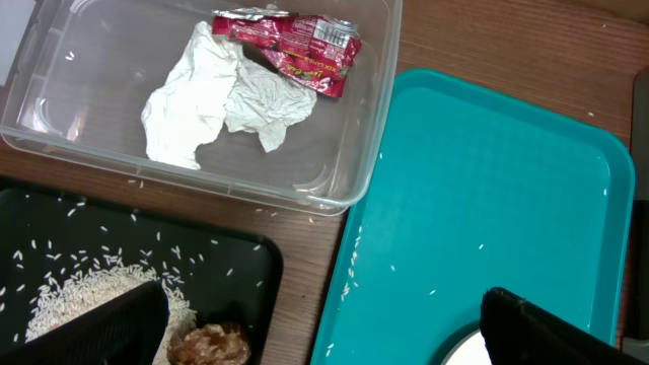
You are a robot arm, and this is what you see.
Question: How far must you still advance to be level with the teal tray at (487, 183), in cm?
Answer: roughly 25 cm

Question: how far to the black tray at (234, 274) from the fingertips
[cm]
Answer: roughly 23 cm

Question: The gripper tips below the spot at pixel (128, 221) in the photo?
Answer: yes

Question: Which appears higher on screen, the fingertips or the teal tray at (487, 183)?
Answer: the teal tray at (487, 183)

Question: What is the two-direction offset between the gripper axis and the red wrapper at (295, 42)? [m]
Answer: left: 0.03 m; up: 0.06 m

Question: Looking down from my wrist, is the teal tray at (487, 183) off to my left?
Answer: no

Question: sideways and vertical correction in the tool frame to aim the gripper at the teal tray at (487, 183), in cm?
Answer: right: 18 cm; down: 8 cm

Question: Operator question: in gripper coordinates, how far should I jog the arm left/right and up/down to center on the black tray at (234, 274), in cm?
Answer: left: 8 cm; down: 14 cm

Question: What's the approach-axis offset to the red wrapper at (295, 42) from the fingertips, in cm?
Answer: roughly 27 cm

